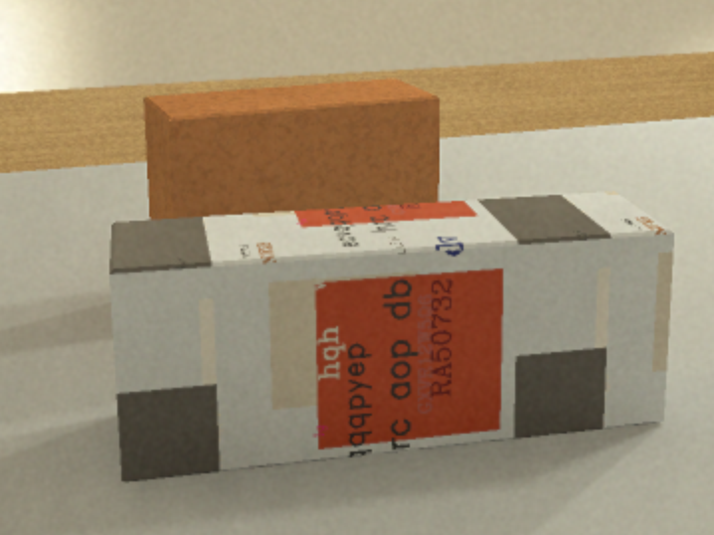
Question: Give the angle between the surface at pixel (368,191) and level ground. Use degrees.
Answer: 90

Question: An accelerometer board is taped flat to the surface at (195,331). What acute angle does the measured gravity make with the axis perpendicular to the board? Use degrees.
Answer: 90

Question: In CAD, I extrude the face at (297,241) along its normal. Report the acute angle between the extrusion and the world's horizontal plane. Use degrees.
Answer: 90

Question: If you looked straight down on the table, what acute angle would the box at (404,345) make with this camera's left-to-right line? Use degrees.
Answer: 10

